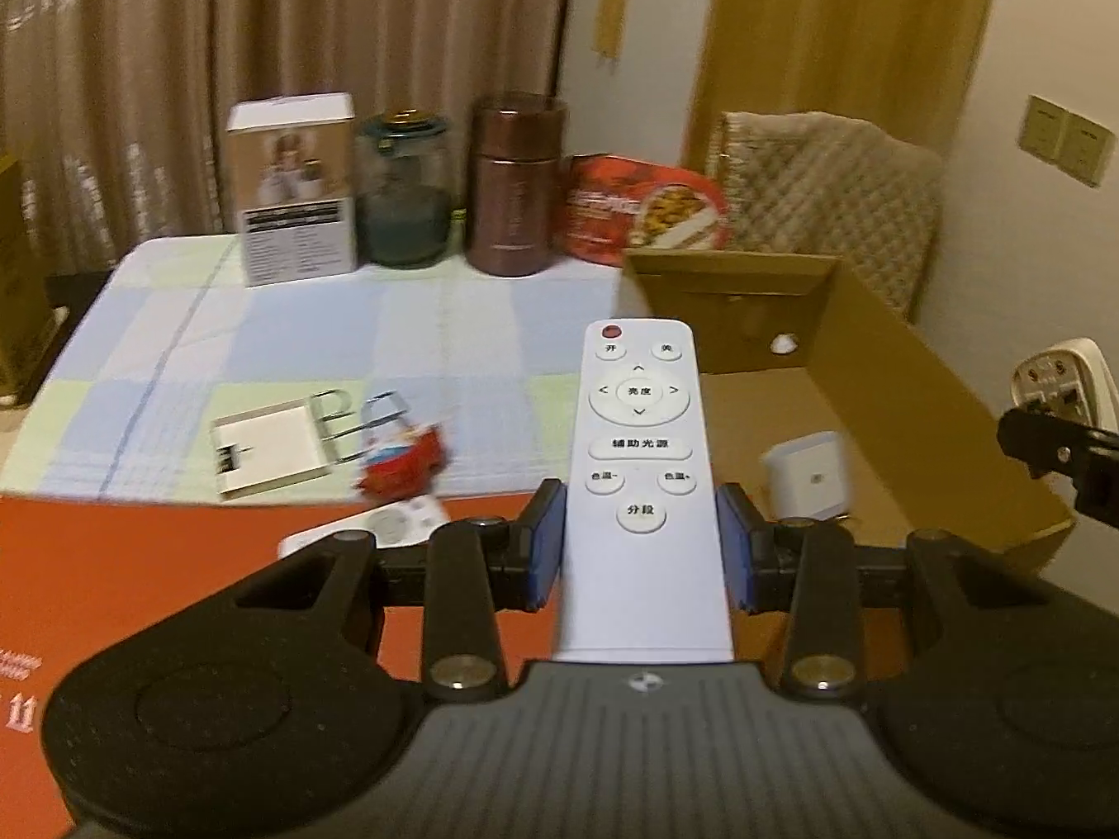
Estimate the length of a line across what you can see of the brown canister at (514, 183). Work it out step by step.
Actual size: about 10.3 cm
Edge pixels: (468, 181), (561, 187)
Size in the image = sqrt((561 - 468)^2 + (187 - 181)^2) = 93 px
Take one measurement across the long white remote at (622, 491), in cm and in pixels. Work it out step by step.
Actual size: about 3.2 cm
Edge pixels: (568, 491), (713, 491)
Size in the image = 713 - 568 = 145 px
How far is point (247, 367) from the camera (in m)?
0.484
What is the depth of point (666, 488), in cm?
13.6
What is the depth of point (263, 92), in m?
1.194
